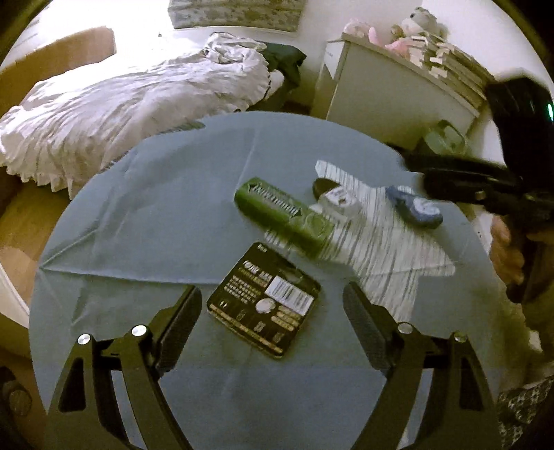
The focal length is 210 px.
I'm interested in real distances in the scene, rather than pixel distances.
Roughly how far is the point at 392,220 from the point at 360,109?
23.31 inches

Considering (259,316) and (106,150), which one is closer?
(259,316)

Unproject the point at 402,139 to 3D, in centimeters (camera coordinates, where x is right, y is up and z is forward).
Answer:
(48.1, 34.1, 63.4)

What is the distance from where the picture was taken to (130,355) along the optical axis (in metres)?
0.05

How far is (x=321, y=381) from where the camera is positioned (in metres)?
0.11

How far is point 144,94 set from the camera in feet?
1.41

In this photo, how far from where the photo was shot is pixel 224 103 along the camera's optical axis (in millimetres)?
536

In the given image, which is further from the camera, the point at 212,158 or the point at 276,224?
the point at 212,158

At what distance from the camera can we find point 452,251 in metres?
0.20

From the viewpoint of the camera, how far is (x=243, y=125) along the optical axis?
0.26m

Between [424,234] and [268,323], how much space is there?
208 mm

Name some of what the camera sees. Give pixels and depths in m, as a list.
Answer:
- black card (264, 305): 0.132 m

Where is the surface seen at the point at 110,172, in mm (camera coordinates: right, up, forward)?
(-165, 60, 165)

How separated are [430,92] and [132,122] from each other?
2.891ft

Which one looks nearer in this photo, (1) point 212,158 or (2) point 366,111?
(1) point 212,158

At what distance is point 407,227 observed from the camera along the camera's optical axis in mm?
208

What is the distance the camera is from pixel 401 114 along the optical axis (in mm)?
565

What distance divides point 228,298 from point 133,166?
0.16 m
